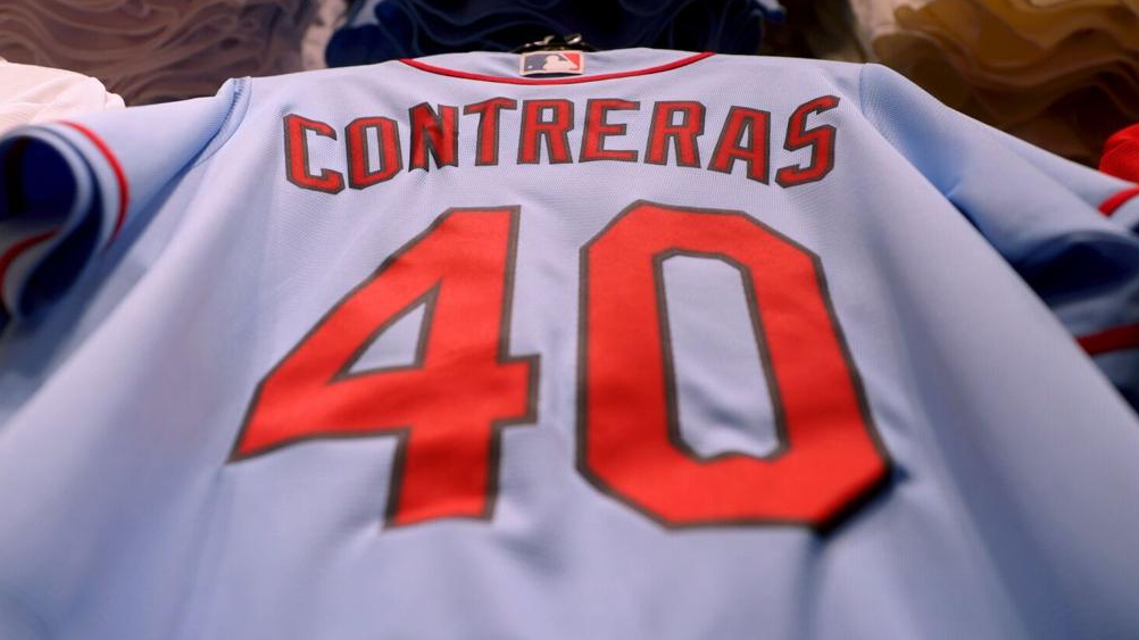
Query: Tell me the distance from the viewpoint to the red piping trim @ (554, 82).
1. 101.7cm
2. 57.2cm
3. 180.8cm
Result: 2
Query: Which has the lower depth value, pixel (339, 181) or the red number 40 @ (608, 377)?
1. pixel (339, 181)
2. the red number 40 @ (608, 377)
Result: 2
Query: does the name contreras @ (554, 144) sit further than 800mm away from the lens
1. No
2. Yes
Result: 1
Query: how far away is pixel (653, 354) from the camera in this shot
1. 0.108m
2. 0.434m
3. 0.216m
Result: 2
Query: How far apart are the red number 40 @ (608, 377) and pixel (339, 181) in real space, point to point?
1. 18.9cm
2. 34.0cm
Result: 1
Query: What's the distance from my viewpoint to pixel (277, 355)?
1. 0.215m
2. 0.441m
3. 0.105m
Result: 2
